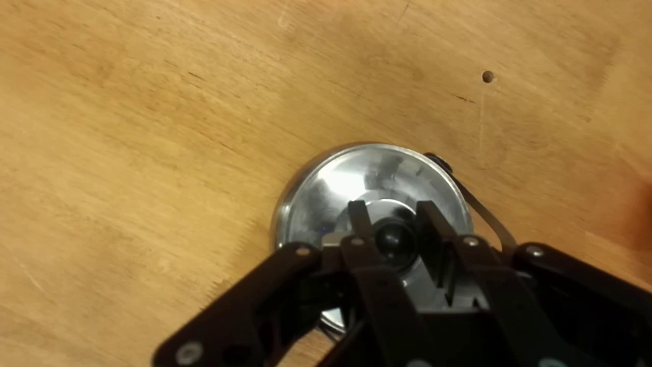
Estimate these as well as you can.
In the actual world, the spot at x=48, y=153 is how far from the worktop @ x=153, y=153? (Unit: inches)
approx 2.6 in

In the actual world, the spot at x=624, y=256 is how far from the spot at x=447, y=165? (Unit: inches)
approx 6.2 in

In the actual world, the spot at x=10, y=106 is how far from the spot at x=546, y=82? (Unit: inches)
approx 15.1 in

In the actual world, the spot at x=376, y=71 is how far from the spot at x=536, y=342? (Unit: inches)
approx 9.2 in

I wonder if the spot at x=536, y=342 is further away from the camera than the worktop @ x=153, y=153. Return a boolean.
false

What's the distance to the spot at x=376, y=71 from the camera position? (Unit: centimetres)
27.6 cm.

